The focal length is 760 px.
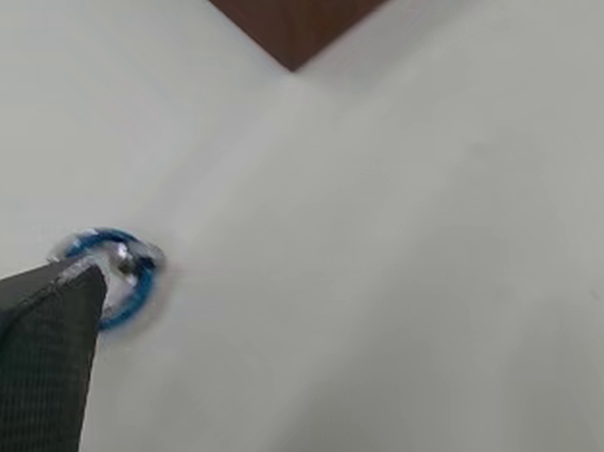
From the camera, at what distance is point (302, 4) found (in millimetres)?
154

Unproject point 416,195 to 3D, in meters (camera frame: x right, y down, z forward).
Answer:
(0.024, -0.006, 0.155)

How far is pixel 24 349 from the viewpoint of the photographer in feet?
0.242

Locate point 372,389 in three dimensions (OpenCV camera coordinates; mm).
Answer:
(13, 30, 136)

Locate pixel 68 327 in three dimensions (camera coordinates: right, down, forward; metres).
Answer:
(-0.028, 0.012, 0.089)

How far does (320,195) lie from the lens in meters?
0.156

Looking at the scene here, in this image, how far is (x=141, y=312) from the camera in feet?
0.478

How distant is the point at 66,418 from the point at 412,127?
0.332 ft

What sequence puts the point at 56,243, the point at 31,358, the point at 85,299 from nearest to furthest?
the point at 31,358 < the point at 85,299 < the point at 56,243

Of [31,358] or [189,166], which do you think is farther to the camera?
[189,166]

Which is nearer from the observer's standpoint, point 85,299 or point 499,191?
point 85,299

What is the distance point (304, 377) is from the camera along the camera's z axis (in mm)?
138

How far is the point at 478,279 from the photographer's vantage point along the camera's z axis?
0.144 metres

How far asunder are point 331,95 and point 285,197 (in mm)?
28

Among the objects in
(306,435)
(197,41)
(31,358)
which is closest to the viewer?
(31,358)

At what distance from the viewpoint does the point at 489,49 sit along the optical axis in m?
0.171

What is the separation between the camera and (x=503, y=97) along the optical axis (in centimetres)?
16.5

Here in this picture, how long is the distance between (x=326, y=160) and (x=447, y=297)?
0.129ft

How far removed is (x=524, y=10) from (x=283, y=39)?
0.059 m

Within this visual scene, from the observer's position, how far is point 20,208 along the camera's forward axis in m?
0.158

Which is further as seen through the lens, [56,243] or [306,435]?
[56,243]

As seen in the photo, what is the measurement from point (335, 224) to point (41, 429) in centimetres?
8.5
